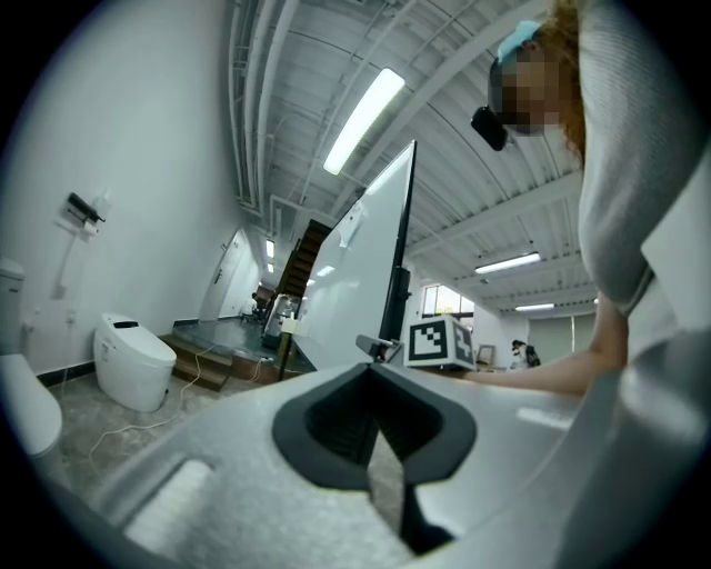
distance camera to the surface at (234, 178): 1.85 meters
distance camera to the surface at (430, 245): 2.69 meters
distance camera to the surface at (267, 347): 2.54 meters
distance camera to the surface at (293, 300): 3.02 meters
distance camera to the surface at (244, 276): 3.66 meters
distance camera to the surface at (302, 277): 3.61 meters
